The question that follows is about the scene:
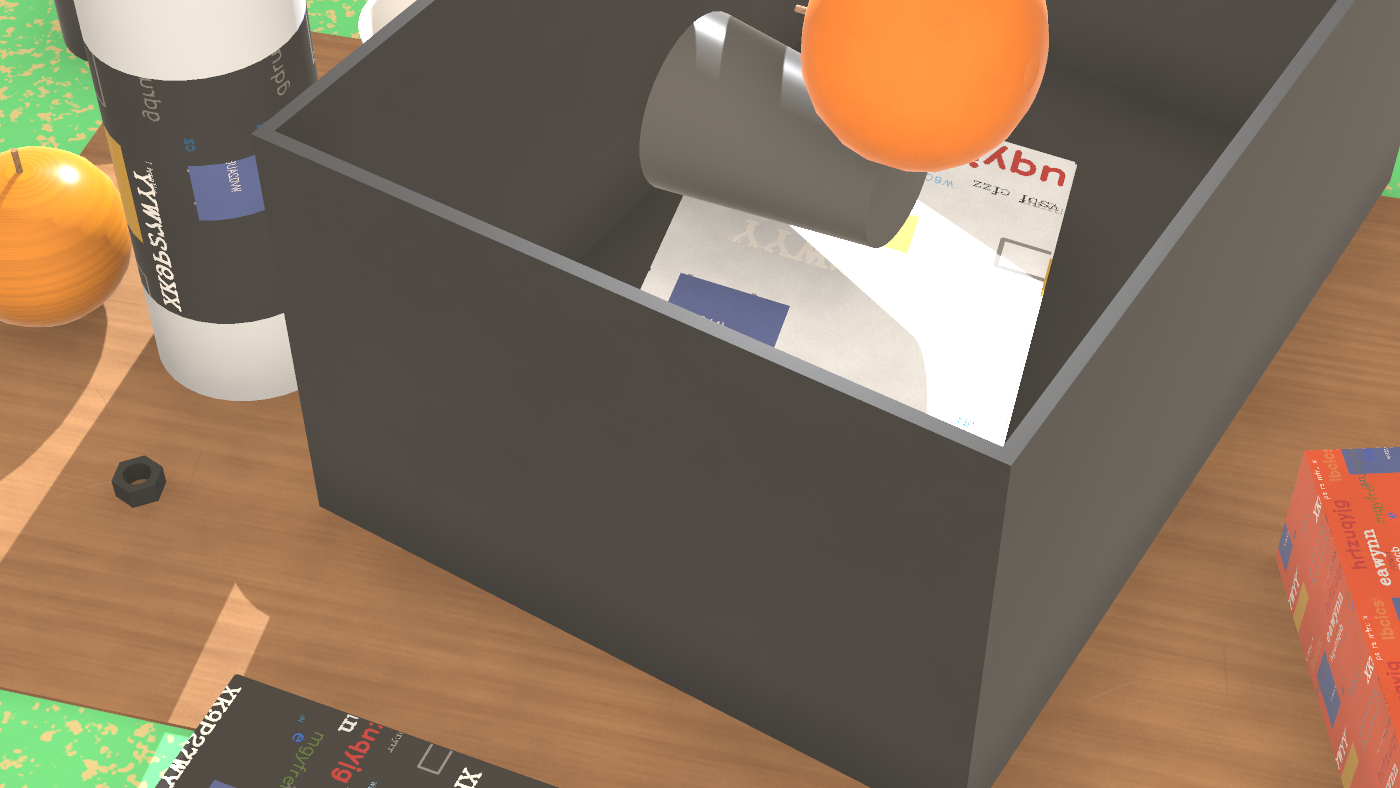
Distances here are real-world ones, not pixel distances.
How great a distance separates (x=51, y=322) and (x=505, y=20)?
22.0 cm

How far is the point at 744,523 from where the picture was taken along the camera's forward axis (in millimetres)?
676

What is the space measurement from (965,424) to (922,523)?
0.156 m

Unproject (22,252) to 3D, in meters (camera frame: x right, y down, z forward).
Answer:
(-0.250, -0.052, 0.835)

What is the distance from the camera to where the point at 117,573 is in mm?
792

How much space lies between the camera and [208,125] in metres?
0.759

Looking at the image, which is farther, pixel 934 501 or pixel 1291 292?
pixel 1291 292

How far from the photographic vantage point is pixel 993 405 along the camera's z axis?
788 mm

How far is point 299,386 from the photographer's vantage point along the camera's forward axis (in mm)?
770

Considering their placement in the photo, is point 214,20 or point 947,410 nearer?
point 214,20

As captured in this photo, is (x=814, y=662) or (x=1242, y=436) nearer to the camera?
(x=814, y=662)

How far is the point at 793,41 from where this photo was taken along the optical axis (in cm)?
99.9

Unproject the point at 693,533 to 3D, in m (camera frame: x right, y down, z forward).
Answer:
(-0.002, 0.043, 0.694)

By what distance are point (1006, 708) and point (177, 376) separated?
0.347 meters

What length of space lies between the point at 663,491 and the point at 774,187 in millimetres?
149

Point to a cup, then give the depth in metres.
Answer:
(762, 139), 0.786 metres

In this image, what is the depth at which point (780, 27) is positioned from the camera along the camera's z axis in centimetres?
98.2

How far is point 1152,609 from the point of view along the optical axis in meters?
0.778
